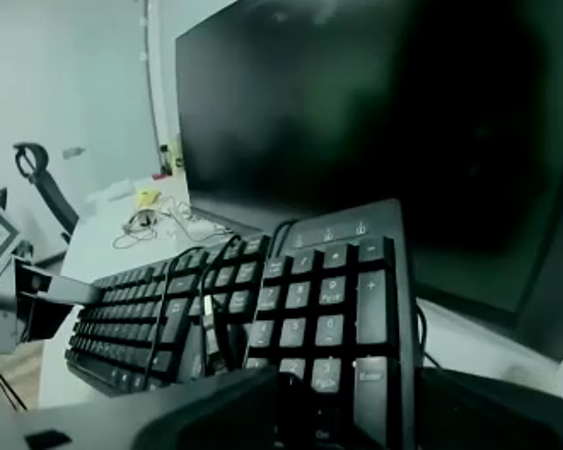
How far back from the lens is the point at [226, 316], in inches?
The depth is 5.2 inches.
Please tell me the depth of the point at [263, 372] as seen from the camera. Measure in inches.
I'd say 3.4 inches.
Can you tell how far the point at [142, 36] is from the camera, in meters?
I'd say 2.229 meters.
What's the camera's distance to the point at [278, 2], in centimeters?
About 25.3 centimeters.
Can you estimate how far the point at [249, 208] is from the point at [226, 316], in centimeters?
~28.4 centimeters
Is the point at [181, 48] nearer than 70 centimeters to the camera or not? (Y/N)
Y
